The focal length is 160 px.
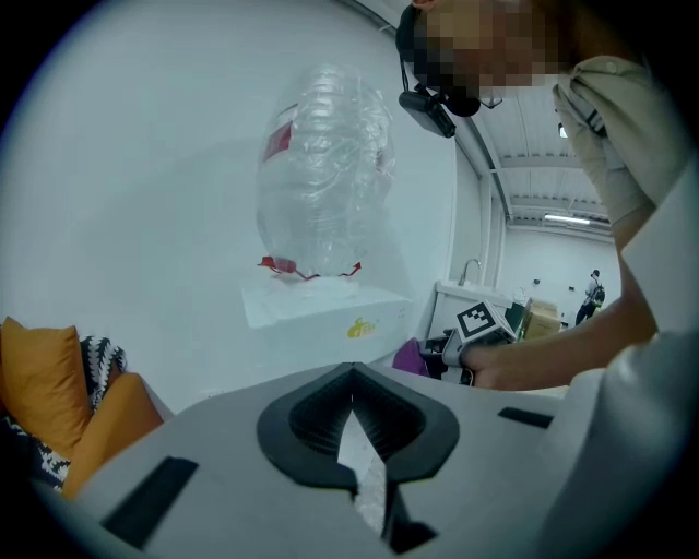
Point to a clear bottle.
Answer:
[322, 176]

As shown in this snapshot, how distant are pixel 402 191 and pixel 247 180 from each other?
28.29 inches

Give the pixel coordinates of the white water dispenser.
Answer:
[327,310]

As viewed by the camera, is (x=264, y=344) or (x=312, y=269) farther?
(x=312, y=269)

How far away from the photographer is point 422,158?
0.860m

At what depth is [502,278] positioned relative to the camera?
11.476ft

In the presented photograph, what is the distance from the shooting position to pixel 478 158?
185.3cm

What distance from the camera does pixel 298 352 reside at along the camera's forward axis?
18.1 cm

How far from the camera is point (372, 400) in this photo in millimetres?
80

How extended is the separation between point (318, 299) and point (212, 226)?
40.4 centimetres

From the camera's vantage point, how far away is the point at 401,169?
76.0 cm

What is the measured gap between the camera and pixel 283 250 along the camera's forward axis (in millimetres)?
251

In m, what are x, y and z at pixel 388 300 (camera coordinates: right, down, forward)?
(0.065, 0.037, 0.276)

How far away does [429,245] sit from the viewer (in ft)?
3.334

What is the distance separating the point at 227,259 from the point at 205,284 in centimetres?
9.7

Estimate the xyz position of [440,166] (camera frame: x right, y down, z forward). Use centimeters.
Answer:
(68.1, -85.0, 100.7)

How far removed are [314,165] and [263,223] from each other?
5.06 inches

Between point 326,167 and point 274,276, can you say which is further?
point 274,276

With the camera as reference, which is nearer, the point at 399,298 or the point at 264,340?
the point at 264,340
